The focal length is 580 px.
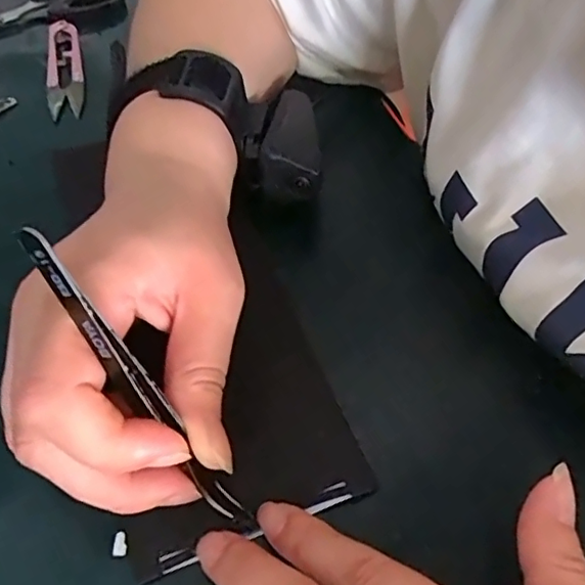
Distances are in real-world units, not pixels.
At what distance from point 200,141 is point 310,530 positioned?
16.1cm

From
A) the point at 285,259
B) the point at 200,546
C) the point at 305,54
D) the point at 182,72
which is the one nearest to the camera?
the point at 200,546

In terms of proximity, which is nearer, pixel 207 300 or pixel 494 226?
pixel 207 300

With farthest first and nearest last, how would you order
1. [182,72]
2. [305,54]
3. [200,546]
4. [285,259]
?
[305,54] > [285,259] > [182,72] > [200,546]

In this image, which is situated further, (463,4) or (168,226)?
(463,4)

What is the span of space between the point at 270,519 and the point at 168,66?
0.663 ft

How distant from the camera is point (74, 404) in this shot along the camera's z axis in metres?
0.16

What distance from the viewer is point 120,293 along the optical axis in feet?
0.59

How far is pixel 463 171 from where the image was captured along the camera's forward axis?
0.791 feet

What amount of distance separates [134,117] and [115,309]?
0.12 metres

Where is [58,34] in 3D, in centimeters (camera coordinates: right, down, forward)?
(-16.0, -17.7, 39.9)

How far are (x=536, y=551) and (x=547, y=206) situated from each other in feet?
0.40

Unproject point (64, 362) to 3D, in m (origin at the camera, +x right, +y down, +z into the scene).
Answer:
(-0.062, 0.019, 0.158)

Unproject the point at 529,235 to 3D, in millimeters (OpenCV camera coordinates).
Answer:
(90, -22, 223)

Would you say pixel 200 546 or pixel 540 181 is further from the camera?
pixel 540 181

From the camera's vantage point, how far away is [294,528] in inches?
7.24

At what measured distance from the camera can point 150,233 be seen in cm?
19.3

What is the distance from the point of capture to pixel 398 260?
31.8cm

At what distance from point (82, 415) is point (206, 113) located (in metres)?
0.15

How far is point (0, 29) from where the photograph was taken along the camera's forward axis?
1.355 feet

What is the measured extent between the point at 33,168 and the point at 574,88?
27.4 cm

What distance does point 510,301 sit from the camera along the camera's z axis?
22.8 centimetres

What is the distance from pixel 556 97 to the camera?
0.686ft
